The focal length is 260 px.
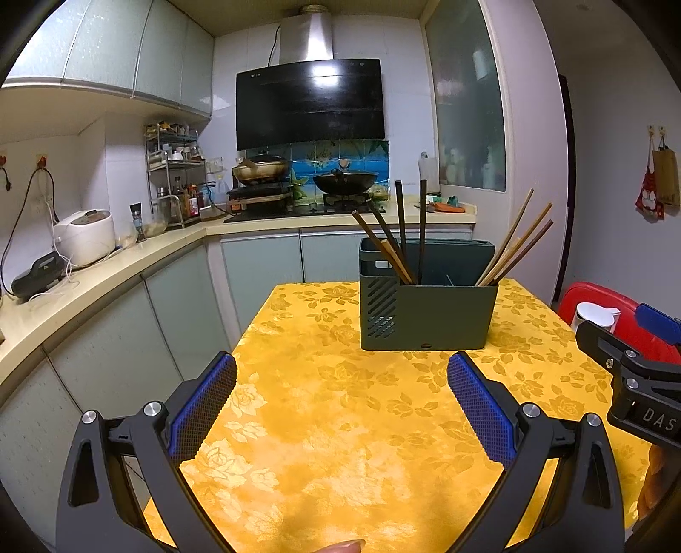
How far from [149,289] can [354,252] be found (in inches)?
31.33

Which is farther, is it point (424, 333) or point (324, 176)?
point (324, 176)

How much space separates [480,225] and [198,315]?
125.1 cm

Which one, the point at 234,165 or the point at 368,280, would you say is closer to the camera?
the point at 368,280

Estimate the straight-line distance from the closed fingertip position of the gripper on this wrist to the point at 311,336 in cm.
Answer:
32.9

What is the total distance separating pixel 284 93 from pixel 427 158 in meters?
0.90

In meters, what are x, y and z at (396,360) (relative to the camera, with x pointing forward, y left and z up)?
(0.378, -0.085, -0.119)

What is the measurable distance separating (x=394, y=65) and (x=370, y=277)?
160.3cm

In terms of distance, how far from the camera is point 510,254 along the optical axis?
0.30 meters

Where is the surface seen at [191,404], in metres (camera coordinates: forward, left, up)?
(0.069, 0.049, -0.040)

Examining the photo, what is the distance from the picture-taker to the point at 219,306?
1197 millimetres

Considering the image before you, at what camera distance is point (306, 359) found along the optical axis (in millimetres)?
392

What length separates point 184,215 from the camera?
1.19 meters

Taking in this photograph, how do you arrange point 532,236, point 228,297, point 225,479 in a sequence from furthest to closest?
point 228,297, point 532,236, point 225,479

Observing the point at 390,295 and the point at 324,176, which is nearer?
the point at 390,295

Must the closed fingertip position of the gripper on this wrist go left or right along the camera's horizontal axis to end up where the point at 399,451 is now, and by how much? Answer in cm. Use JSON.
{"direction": "right", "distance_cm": 6.3}

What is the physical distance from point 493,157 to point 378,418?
978 mm

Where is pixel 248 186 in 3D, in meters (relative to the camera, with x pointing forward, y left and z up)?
(1.190, 0.453, 0.476)

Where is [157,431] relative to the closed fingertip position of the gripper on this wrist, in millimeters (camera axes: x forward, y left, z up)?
(-76, 55, -10)

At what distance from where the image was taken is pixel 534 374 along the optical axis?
0.981 ft

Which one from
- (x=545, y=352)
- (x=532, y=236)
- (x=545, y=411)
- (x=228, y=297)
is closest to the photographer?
(x=545, y=411)

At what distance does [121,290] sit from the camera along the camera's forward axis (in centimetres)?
55.2

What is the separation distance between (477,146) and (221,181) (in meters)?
1.40

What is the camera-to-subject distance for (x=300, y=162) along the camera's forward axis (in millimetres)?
1450

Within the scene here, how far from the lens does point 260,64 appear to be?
1.18 metres

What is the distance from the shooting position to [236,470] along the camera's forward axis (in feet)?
0.68

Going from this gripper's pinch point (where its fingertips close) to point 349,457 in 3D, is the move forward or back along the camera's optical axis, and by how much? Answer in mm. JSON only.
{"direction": "forward", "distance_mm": 100}
